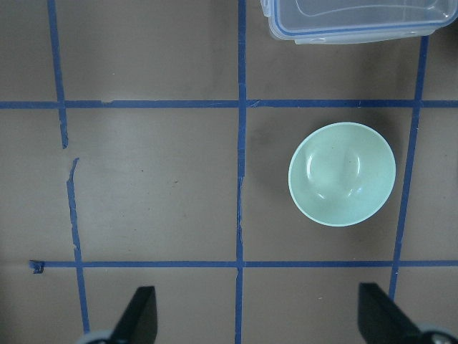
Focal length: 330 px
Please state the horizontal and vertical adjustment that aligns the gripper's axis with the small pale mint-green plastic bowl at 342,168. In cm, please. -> You'd move 14.3 cm to the right and 2.9 cm up.
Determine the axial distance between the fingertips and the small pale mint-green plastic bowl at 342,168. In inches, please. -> Roughly 12.2 in.
